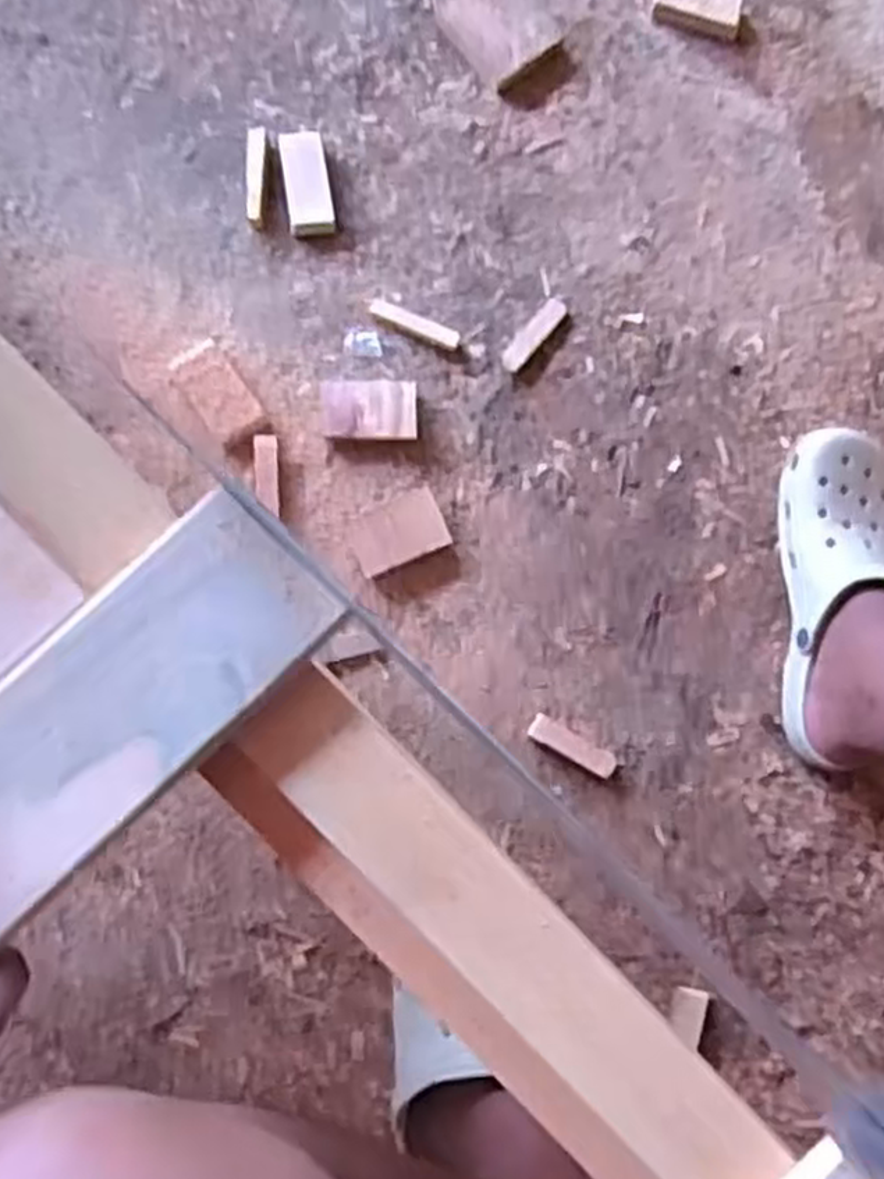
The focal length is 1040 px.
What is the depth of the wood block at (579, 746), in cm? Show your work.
Edges: (530, 722), (618, 771)
Physical span ≈ 8.2 cm
Span in pixels = √((618 - 530)² + (771 - 722)²) = 101 px
Depth = focal length × physical span / span in pixels = 1040 × 8.2 / 101 = 84.4 cm
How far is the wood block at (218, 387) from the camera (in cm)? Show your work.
Edges: (182, 351), (248, 439)
Physical span ≈ 8.9 cm
Span in pixels = √((248 - 182)² + (439 - 351)²) = 110 px
Depth = focal length × physical span / span in pixels = 1040 × 8.9 / 110 = 84.1 cm
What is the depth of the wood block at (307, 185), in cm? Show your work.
Edges: (297, 131), (316, 238)
Physical span ≈ 8.9 cm
Span in pixels = √((316 - 297)² + (238 - 131)²) = 109 px
Depth = focal length × physical span / span in pixels = 1040 × 8.9 / 109 = 84.9 cm
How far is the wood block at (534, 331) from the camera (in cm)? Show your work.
Edges: (564, 301), (503, 368)
Physical span ≈ 7.7 cm
Span in pixels = √((564 - 503)² + (368 - 301)²) = 91 px
Depth = focal length × physical span / span in pixels = 1040 × 7.7 / 91 = 88.0 cm
